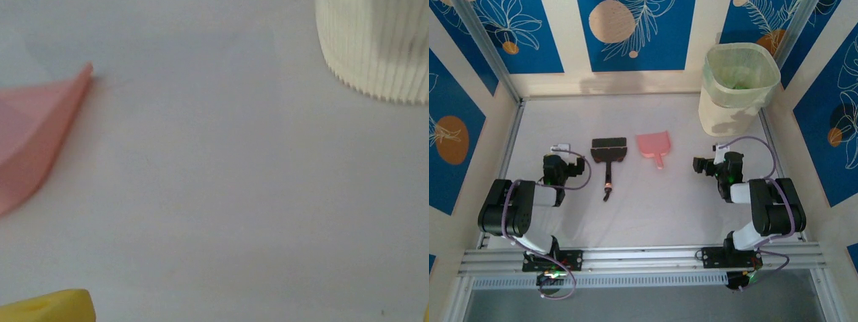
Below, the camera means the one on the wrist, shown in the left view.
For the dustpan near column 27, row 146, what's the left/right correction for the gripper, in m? 0.126 metres to the left.
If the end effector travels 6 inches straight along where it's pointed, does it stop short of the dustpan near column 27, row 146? nope
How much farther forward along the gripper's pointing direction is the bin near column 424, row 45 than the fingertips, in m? I'd say 0.100 metres.
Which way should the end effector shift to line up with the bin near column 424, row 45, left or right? Right.
